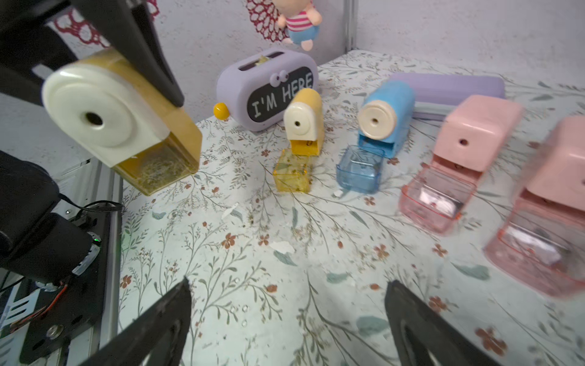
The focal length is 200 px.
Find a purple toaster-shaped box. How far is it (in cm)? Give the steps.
Position in the image: (269, 88)
Edges: (230, 114), (301, 52)
Size in the image = sqrt((301 - 230)**2 + (114 - 52)**2) = 94 px
Actual size ~ 17.6 cm
Distance = focal length * actual size / size in the image = 200 * 17.6 / 94 = 37.4 cm
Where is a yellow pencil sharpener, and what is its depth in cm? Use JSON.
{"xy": [104, 120], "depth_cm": 11.6}
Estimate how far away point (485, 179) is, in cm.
24.9
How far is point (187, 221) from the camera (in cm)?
29.1
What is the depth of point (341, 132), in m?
0.370
